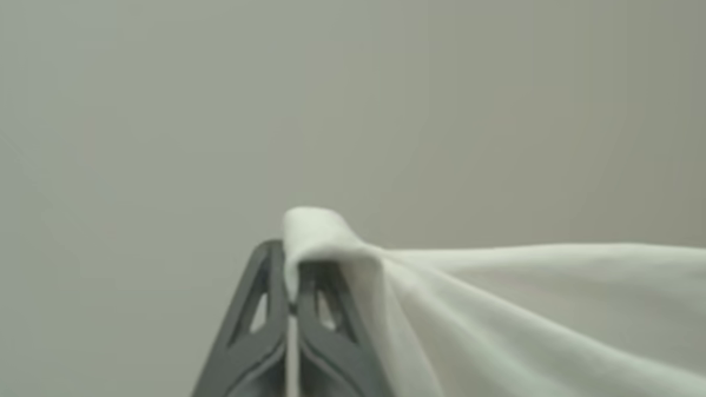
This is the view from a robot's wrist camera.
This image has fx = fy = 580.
The distance from the plain pale wall at (x=101, y=51) to pixel (x=231, y=32) is 7.6 centimetres.
The camera is separated from pixel (x=231, y=32) by 33.1 centimetres.
Between pixel (x=52, y=299) and pixel (x=98, y=296), the distance is 2.7 centimetres.
Relative to the camera, the plain pale wall at (x=101, y=51) sits at a depth of 31.7 centimetres.
